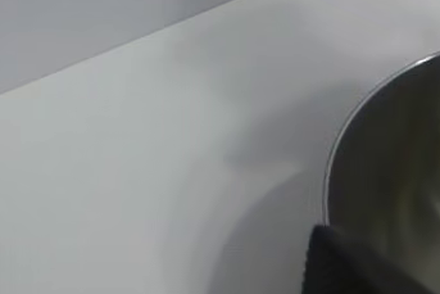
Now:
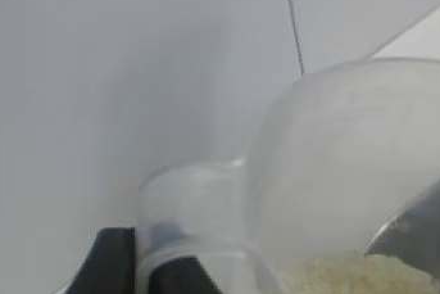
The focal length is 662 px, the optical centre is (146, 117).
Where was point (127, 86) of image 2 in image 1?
out of view
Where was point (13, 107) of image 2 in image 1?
out of view
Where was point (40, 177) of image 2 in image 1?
out of view
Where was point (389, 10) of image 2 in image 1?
out of view
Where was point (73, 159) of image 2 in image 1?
out of view
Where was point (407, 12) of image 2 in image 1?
out of view
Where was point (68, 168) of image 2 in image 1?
out of view
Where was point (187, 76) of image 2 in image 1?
out of view
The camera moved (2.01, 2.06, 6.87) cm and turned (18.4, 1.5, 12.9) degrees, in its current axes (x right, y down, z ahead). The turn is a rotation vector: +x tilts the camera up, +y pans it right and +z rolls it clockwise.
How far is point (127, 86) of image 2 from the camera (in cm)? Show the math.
In image 1: out of view, so can't triangulate
Depth ~ 41.9 cm
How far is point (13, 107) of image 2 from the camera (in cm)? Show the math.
In image 1: out of view, so can't triangulate
Depth ~ 37.8 cm
